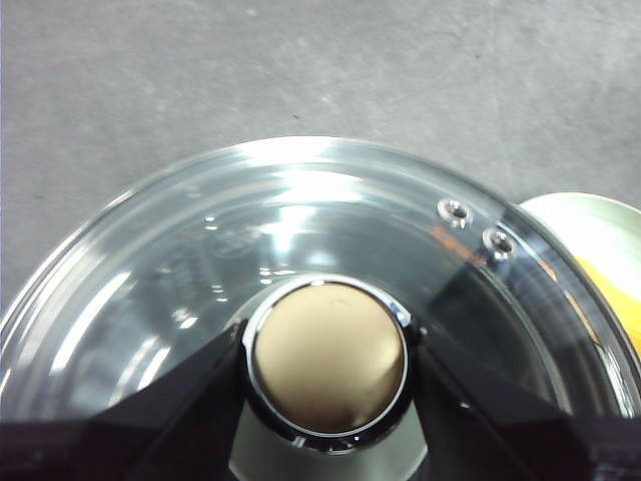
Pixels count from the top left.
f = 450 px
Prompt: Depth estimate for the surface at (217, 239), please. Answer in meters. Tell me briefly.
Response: The range from the camera to the surface at (217, 239) is 0.200 m.

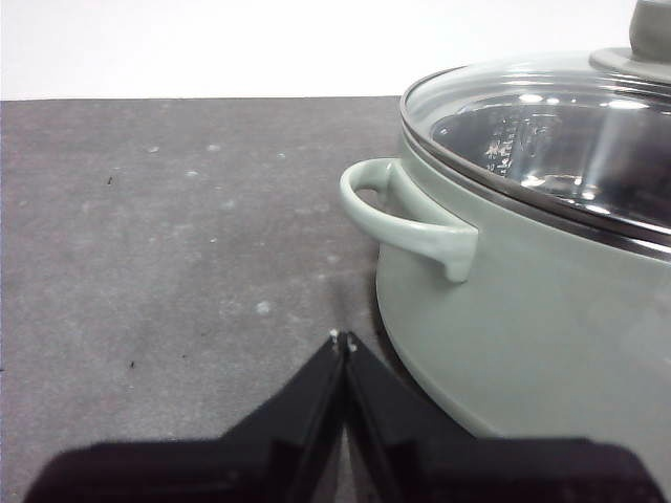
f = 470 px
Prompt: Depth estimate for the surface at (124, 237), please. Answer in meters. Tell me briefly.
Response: The range from the camera to the surface at (124, 237) is 0.396 m.

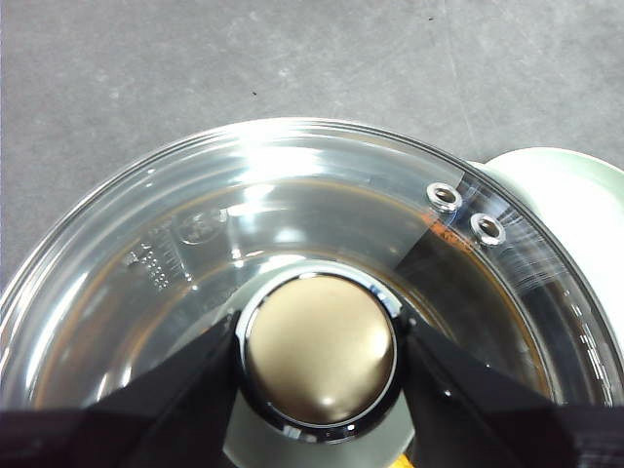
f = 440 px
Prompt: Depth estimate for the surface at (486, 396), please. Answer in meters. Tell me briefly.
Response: The range from the camera to the surface at (486, 396) is 0.083 m.

